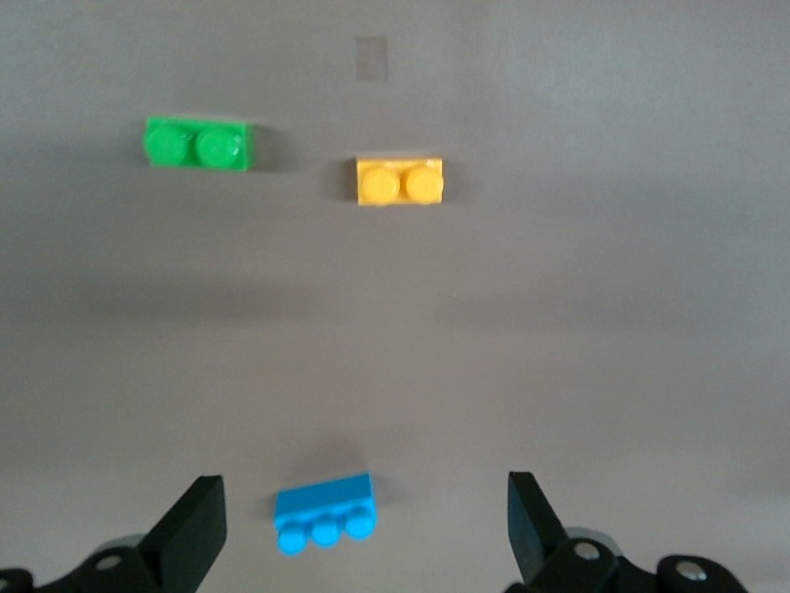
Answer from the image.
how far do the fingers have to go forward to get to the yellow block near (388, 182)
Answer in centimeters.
18.4 cm ahead.
